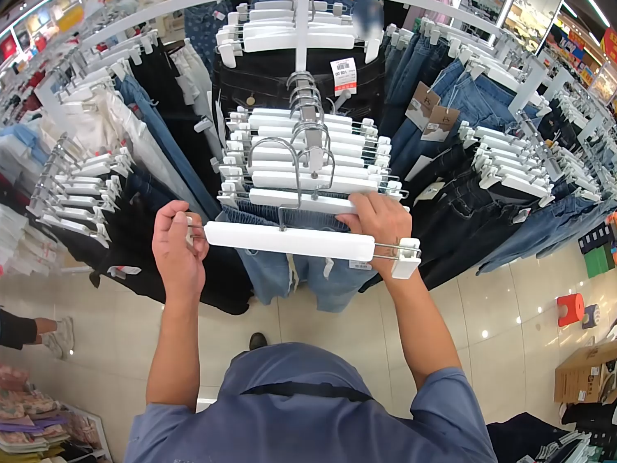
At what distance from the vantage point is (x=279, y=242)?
27.3 centimetres

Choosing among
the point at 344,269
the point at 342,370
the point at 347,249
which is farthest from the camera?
the point at 344,269

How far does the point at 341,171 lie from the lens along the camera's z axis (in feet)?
1.313

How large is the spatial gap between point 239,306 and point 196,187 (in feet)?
2.493

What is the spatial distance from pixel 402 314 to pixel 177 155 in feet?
2.222

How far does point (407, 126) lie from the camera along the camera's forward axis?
670 mm

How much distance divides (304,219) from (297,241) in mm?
154

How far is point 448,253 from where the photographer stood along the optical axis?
831 mm

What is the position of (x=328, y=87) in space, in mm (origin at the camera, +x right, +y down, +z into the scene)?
(39, -289, 444)

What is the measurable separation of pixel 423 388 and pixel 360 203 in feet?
0.996

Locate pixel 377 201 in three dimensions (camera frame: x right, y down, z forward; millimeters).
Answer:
(97, -42, 342)

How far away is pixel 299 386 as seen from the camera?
1.118 ft

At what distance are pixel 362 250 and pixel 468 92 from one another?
0.528m

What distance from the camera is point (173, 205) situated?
11.49 inches

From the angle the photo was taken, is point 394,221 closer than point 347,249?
No

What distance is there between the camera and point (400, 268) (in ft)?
0.886

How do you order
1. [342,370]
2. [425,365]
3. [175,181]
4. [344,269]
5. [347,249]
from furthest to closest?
[175,181], [344,269], [342,370], [425,365], [347,249]

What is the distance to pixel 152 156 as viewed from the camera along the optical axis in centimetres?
50.4

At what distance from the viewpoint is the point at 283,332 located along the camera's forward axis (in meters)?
1.356

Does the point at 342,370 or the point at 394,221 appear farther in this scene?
the point at 342,370

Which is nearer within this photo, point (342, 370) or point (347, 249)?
point (347, 249)

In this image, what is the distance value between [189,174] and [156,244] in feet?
1.570

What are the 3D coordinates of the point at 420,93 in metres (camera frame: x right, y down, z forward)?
(0.301, -0.377, 0.557)
